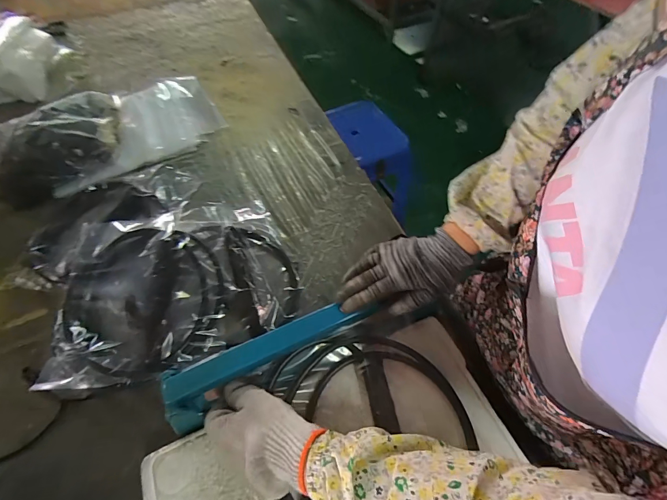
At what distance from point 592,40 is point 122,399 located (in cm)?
70.5

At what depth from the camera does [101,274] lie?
0.52 metres

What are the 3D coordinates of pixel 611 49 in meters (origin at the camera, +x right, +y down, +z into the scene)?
(0.231, -0.167, 0.268)

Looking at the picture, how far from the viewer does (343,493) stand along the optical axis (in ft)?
0.82

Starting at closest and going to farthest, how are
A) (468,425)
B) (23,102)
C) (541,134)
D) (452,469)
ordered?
(452,469) < (541,134) < (468,425) < (23,102)

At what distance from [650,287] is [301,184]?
0.59 metres

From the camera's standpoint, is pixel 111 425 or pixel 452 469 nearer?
pixel 452 469

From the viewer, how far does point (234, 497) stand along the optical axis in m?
0.35

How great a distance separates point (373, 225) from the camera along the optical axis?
24.53 inches

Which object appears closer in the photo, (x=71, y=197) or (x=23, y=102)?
(x=71, y=197)

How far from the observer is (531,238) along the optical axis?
0.25 m

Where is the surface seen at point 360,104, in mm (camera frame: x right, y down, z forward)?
(97, -519, 1154)

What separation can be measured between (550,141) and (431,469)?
1.082ft

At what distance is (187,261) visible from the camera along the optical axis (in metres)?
0.54

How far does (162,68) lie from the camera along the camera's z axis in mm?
921

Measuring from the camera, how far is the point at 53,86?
872 mm

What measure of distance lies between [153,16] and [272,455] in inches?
52.23

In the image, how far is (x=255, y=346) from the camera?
0.39 metres

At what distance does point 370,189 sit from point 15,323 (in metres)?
0.65

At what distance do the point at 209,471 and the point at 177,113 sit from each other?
77.3 cm

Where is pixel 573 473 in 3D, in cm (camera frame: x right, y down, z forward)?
(15.8, 14.8, 21.3)

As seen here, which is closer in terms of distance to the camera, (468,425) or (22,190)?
(468,425)

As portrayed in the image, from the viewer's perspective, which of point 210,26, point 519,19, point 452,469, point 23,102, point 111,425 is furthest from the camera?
point 519,19
